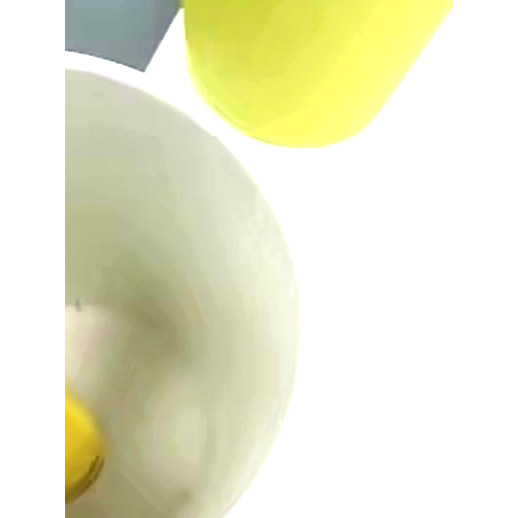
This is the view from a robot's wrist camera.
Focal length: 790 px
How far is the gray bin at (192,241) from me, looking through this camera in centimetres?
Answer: 37.7
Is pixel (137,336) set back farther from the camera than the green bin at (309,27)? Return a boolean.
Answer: true
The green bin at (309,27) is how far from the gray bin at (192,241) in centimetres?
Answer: 13.9
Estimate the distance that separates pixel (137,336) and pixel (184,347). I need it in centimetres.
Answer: 3.3
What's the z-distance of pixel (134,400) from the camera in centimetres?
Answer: 48.9
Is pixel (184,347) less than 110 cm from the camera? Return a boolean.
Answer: true
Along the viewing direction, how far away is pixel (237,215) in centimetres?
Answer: 32.4
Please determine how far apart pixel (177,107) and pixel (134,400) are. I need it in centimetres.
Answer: 24.0
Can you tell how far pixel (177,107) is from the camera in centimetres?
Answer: 30.5
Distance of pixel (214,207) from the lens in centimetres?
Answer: 33.8
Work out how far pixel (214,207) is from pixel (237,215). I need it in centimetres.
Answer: 1.8
